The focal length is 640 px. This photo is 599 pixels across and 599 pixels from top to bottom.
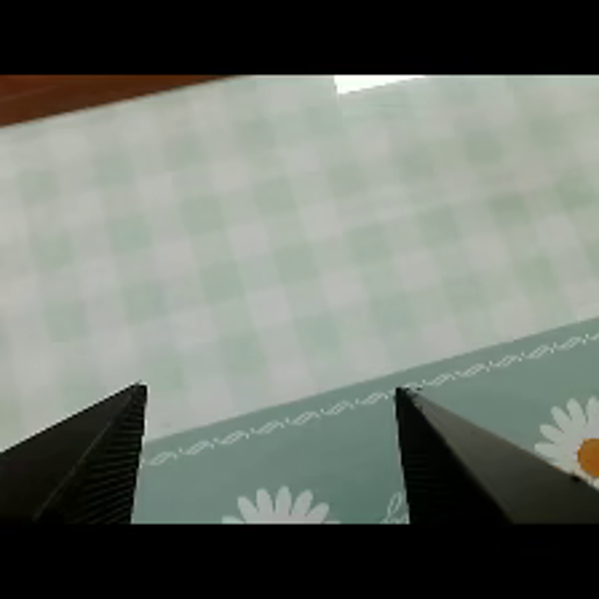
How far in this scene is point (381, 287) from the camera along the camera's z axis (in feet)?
2.116

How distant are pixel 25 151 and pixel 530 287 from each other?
54.2cm

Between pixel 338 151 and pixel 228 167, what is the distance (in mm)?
118

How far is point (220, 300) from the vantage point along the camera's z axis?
63.3 centimetres

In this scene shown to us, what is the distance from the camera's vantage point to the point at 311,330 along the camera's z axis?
0.629 metres

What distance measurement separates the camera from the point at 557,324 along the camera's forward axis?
2.109 ft

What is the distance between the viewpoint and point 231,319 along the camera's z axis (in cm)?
62.8

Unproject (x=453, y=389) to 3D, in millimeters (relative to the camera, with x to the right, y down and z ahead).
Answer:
(168, 76, 619)

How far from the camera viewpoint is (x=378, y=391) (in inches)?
24.17

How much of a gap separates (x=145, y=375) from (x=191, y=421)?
6.2 cm

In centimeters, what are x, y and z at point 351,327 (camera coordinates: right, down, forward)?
(7.1, 1.7, 63.1)

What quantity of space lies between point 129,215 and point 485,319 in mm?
374

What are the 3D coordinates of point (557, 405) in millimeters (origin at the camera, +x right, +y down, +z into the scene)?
(269, 92, 621)

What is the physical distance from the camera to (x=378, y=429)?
1.981 ft

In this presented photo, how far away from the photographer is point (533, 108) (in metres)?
0.713

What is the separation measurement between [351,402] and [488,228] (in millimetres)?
236

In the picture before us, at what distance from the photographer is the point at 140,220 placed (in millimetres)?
654

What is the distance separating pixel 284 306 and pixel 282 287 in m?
0.020
